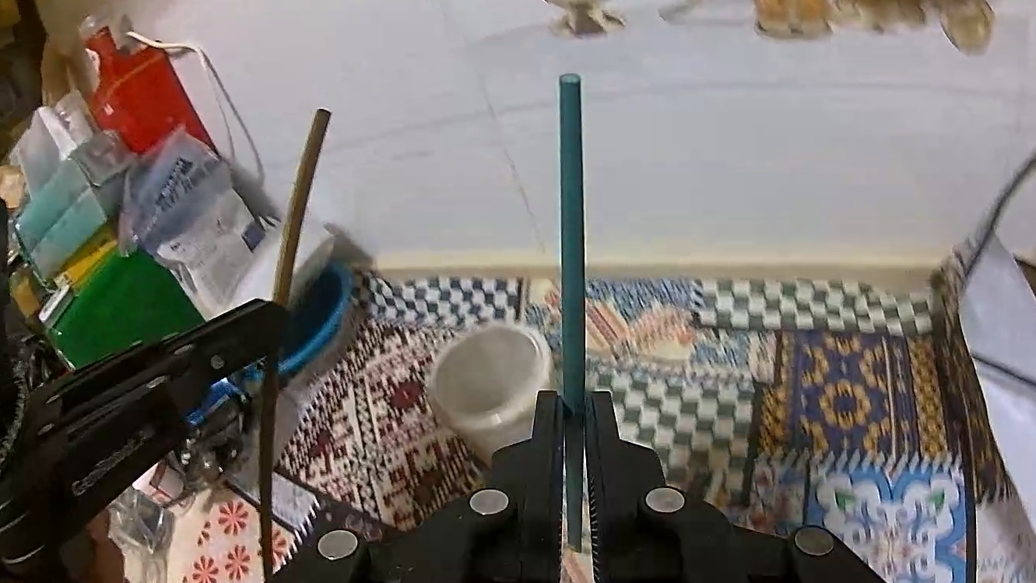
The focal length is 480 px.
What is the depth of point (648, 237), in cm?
42.4
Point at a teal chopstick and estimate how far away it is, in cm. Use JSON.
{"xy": [571, 211], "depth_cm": 14.6}
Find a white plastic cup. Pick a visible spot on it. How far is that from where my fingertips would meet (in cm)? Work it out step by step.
Where the fingertips would meet: at (568, 421), depth ≈ 12.9 cm
White plastic cup: at (493, 382), depth ≈ 34.9 cm
Ahead = object depth − fingertip depth = 34.9 − 12.9 = 22.0 cm
Right of the fingertips ≈ -5.4 cm
Down from the fingertips ≈ 3.3 cm
Total distance = √(ahead² + right² + down²) = √(22.0² + (-5.4)² + 3.3²) = 22.9 cm
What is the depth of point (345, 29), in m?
0.342
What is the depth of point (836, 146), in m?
0.308
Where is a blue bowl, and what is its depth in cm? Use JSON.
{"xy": [322, 312], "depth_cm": 51.7}
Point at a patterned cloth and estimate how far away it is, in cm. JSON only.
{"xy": [850, 398], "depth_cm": 31.7}
